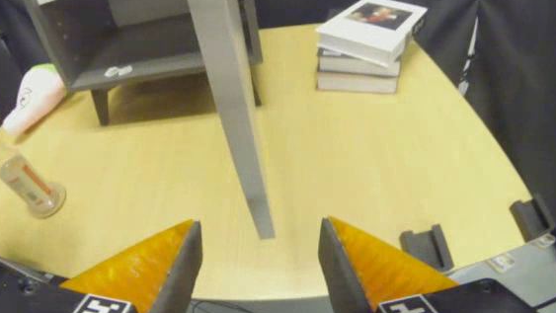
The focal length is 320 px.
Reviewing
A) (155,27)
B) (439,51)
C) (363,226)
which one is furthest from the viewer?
(439,51)

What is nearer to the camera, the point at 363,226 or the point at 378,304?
the point at 378,304

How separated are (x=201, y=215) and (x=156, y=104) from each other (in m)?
0.32

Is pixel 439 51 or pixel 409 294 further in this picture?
pixel 439 51

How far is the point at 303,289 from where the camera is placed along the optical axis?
13.36 inches

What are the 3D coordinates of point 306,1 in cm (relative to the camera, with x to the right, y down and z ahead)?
(8.7, -48.1, 77.5)

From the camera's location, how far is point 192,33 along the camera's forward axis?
0.56 metres

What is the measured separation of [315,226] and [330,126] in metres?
0.20

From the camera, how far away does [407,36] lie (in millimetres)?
511

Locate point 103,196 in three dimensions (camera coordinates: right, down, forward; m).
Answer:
(-0.279, 0.086, 0.456)

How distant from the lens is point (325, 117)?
52.8 cm

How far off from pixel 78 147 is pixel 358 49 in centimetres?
57.5

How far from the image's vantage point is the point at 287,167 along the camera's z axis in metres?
0.47

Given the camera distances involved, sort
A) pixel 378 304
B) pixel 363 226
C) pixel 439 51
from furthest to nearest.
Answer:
pixel 439 51 → pixel 363 226 → pixel 378 304

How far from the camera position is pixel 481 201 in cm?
37.2

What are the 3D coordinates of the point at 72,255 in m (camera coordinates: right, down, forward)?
(-0.298, 0.185, 0.382)

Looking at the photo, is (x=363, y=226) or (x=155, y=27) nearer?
(x=363, y=226)

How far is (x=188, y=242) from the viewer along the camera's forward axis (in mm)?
128

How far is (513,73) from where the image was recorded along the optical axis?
0.77 m

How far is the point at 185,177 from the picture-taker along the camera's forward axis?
47.3 cm

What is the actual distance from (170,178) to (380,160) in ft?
1.05

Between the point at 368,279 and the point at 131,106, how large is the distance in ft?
2.08

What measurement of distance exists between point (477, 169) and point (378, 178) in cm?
15.8
